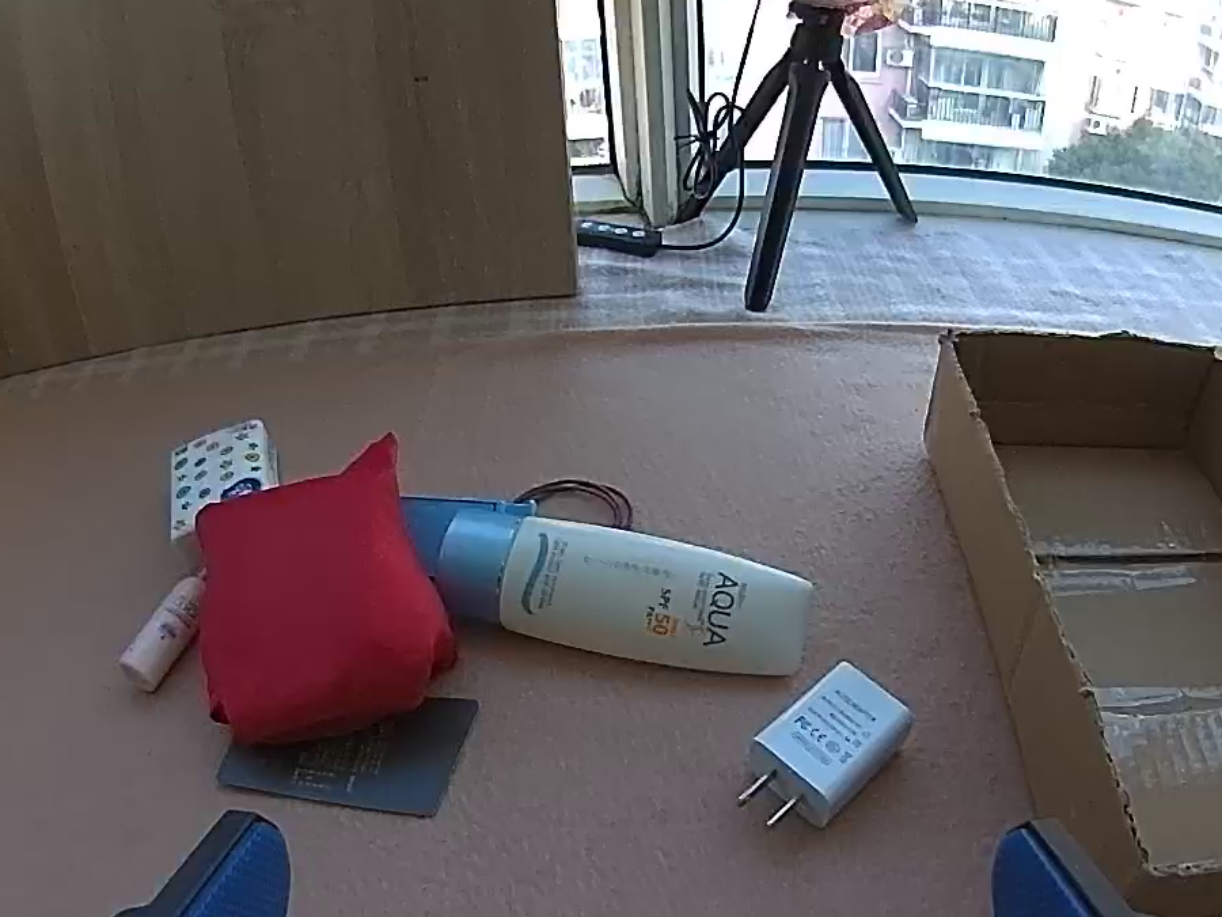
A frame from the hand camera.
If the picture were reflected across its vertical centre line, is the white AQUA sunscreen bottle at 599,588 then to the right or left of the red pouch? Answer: left
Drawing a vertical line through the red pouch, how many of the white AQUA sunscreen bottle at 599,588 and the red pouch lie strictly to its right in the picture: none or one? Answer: one
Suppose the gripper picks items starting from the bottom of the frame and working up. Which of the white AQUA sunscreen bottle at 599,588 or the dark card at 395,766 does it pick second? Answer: the white AQUA sunscreen bottle
